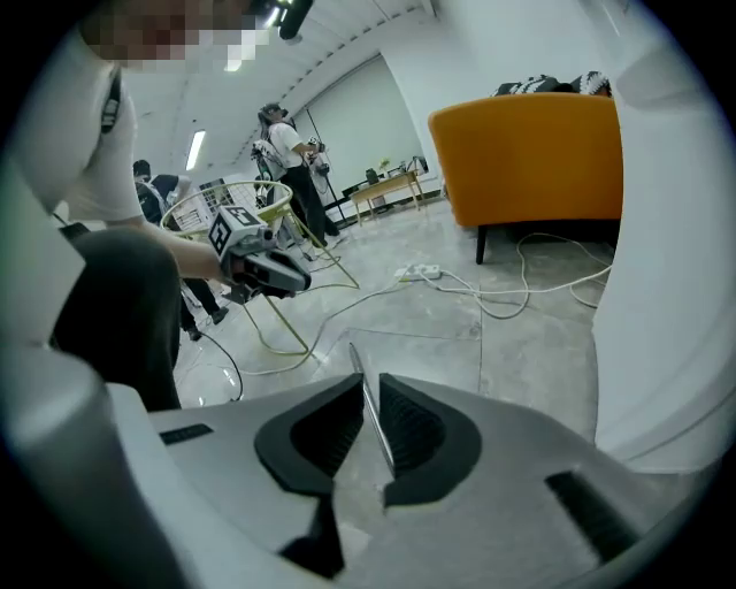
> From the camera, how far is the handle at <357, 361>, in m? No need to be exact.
0.44 m
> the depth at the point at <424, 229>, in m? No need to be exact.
1.20 m
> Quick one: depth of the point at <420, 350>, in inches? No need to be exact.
16 in
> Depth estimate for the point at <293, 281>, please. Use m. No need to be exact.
0.25 m
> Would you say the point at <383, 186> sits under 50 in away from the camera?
no
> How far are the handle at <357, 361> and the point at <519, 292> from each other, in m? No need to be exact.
0.50 m
